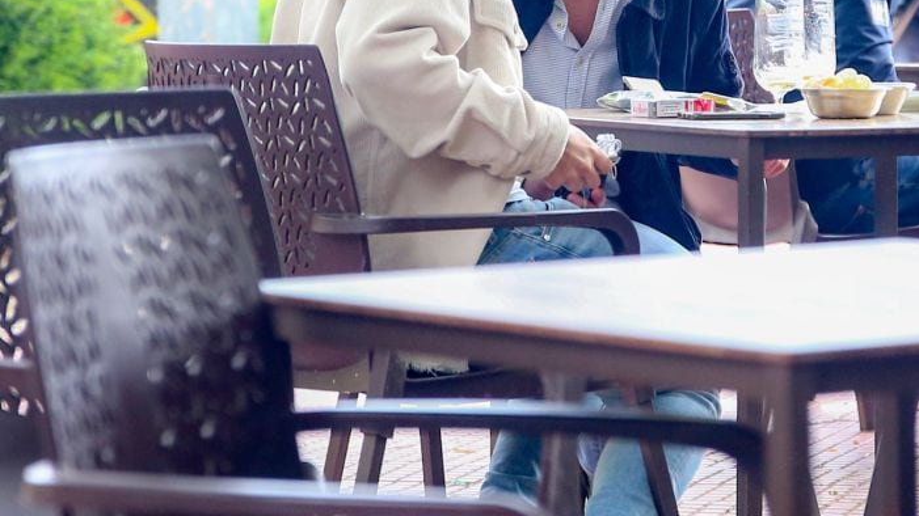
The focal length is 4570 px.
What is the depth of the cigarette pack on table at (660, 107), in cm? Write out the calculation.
Edge pixels: (630, 105), (684, 105)
Real size ≈ 11.0 cm
Apparent size = 684 - 630 = 54 px
Distance from the camera = focal length * real size / apparent size = 4570 * 11.0 / 54 = 930.9 cm
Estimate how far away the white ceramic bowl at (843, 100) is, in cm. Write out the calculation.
Edge pixels: (802, 94), (885, 92)
Real size ≈ 16.7 cm
Apparent size = sqrt((885 - 802)^2 + (94 - 92)^2) = 83 px
Distance from the camera = focal length * real size / apparent size = 4570 * 16.7 / 83 = 919.5 cm
